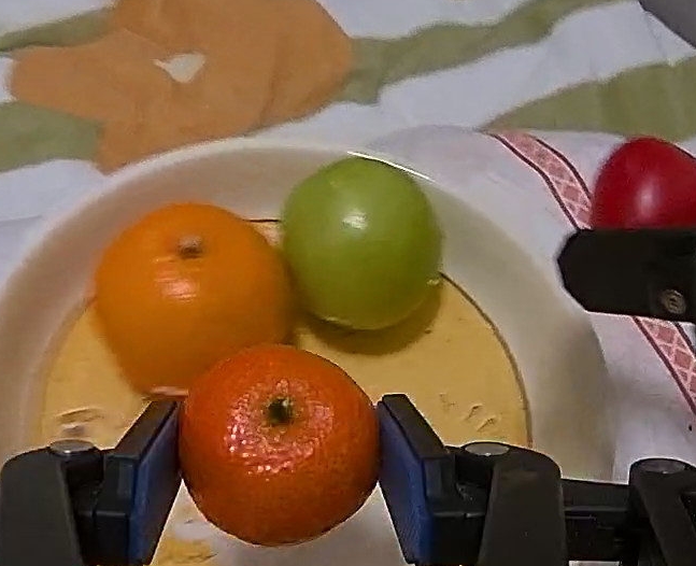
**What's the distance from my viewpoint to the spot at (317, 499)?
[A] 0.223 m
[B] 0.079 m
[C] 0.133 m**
C

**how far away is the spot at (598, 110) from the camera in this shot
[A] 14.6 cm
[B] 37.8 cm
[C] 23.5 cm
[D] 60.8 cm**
D

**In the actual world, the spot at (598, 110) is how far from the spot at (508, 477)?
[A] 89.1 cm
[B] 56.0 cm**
B

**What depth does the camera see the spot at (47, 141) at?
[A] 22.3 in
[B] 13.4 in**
A

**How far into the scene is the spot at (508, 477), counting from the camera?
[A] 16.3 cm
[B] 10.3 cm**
B

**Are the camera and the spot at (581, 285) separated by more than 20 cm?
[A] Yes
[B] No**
B

